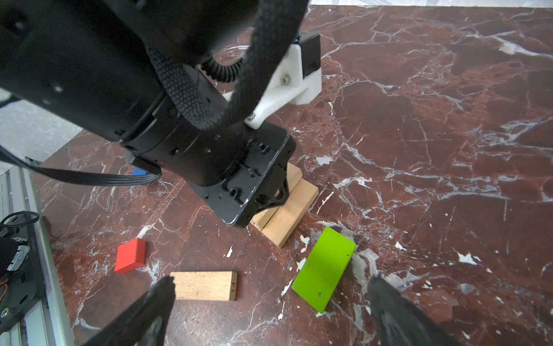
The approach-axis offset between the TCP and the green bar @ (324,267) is 54 mm.
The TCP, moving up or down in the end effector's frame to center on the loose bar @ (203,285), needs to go 99 mm down.
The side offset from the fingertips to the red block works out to 170 mm left.
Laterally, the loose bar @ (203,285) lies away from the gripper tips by 66 mm left.
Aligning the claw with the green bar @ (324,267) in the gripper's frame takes 49 mm right and 55 mm down.
